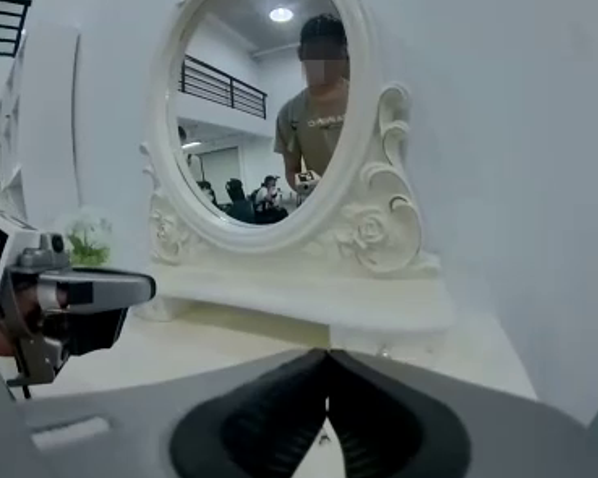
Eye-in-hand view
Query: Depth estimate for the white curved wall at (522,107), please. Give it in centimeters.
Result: 27.1 cm.
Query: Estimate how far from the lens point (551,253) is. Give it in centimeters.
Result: 30.6 cm.
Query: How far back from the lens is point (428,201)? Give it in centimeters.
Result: 38.7 cm.
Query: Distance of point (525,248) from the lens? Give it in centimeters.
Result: 32.6 cm.
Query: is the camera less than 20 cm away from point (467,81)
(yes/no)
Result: No.
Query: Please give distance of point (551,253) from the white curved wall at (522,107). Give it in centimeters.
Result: 26.4 cm.
